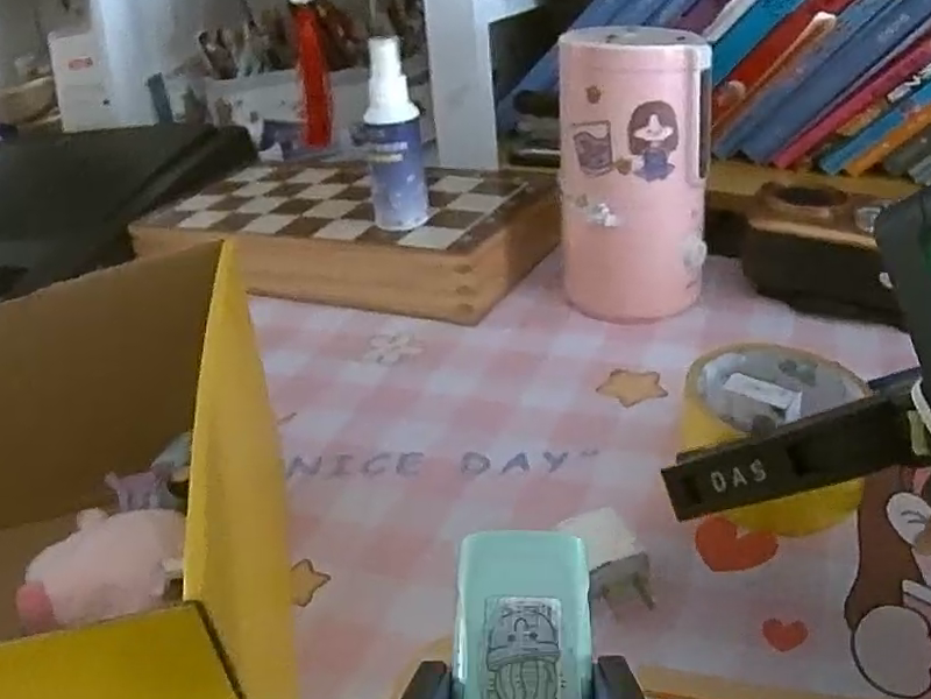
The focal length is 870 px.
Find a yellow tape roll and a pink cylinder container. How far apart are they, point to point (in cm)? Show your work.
Yellow tape roll: at (743, 385), depth ≈ 35.9 cm
Pink cylinder container: at (632, 84), depth ≈ 42.5 cm
Gap in the image plane ≈ 17.1 cm
Depth gap = 42.5 − 35.9 = 6.6 cm
Distance = √(gap in the image plane² + depth gap²) = √(17.1² + 6.6²) = 18.3 cm
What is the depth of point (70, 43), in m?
0.775
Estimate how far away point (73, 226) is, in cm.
60.5
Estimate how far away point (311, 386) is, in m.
0.465
